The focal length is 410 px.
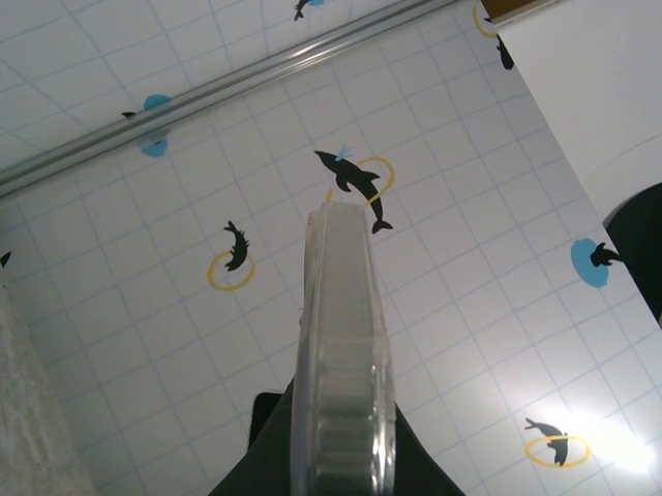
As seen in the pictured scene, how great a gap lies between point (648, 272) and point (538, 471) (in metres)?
1.849

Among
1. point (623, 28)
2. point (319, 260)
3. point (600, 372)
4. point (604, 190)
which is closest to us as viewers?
point (319, 260)

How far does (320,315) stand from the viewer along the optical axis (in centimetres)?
7.1

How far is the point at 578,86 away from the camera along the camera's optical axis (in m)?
1.448

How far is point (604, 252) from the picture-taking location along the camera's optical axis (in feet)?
2.423

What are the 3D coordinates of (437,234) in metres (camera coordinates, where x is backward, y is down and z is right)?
(-0.720, -0.028, 0.190)

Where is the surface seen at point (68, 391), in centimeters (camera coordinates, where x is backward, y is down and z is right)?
(-64.3, 22.6, -41.9)

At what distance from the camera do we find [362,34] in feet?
2.375

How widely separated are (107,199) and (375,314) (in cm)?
73.0

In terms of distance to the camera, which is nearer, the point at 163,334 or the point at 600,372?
the point at 163,334

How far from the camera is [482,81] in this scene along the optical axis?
760 mm

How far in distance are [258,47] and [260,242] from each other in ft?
1.060

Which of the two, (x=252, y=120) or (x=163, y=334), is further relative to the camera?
(x=252, y=120)

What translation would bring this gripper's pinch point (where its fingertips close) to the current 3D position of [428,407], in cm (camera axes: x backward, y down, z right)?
(-58.8, 23.4, 16.6)

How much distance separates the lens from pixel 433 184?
73.0cm

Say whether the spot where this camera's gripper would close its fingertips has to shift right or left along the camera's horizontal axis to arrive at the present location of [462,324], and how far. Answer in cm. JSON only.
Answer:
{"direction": "right", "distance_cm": 23.0}

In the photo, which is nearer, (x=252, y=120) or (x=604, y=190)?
(x=252, y=120)

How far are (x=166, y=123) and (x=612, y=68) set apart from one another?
156.1cm

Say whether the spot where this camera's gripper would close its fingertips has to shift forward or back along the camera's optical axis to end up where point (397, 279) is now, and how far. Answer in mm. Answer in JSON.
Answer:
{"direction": "forward", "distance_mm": 610}

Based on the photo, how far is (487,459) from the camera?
68.0cm

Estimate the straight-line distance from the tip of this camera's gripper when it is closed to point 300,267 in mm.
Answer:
602

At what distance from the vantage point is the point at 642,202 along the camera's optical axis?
205.7 centimetres

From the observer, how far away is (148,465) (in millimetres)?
639

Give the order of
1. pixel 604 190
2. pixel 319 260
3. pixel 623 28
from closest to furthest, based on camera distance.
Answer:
1. pixel 319 260
2. pixel 623 28
3. pixel 604 190

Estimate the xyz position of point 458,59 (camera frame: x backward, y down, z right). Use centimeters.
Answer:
(-76.2, -36.1, 24.4)

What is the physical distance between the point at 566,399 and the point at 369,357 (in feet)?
2.610

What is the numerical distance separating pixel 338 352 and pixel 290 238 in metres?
0.640
